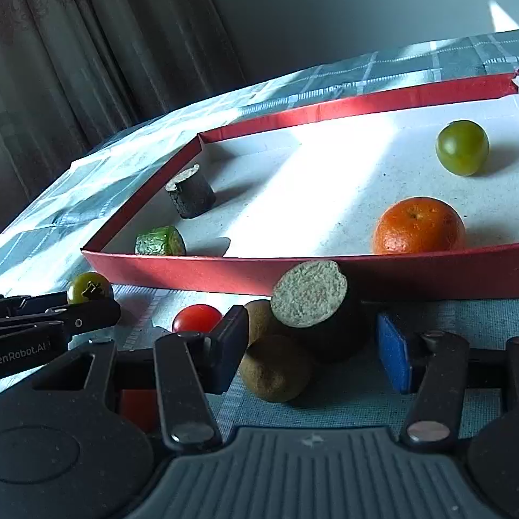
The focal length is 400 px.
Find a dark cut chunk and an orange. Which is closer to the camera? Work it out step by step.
Dark cut chunk: at (190, 192), depth: about 30.7 cm
Orange: at (418, 226), depth: about 17.1 cm
Depths: 17.1 < 30.7
Answer: orange
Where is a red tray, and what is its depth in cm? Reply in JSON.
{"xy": [423, 276], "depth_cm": 16.3}
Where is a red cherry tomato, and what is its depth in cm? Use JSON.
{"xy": [196, 319], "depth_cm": 18.9}
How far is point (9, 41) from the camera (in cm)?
75.7
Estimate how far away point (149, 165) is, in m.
0.489
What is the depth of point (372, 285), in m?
0.175
